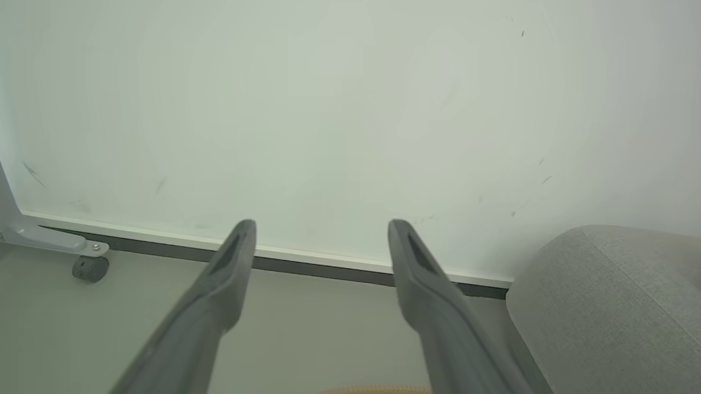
<question>is the spot at 92,331 further away than 1000mm from cam
Write 1 for yes and 0 for no.</question>
<answer>0</answer>
<question>between the spot at 451,321 and the spot at 90,129 which is further from camera</question>
<answer>The spot at 90,129.</answer>
<question>How far from the camera would you say the spot at 452,302 is? Answer in mm. A rough figure will do.</question>
<answer>Approximately 89mm.</answer>
